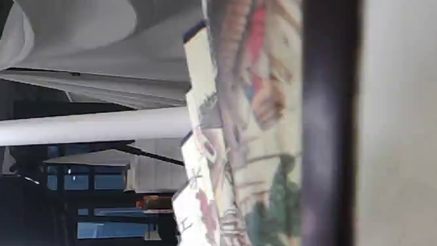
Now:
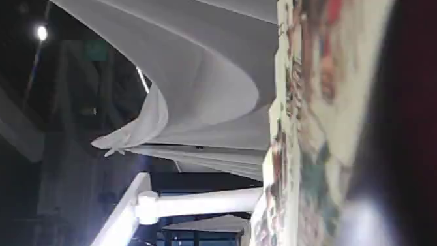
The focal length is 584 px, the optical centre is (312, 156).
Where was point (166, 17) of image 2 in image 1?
out of view
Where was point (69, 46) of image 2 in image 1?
out of view
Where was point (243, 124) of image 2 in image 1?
[123, 50]
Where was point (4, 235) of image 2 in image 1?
out of view
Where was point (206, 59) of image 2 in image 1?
out of view
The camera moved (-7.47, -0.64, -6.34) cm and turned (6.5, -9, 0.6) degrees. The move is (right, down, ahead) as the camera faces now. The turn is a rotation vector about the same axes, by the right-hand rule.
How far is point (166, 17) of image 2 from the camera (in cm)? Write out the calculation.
In image 1: out of view, so can't triangulate
Depth ≈ 177.8 cm
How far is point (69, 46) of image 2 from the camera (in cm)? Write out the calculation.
In image 1: out of view, so can't triangulate
Depth ≈ 513.2 cm
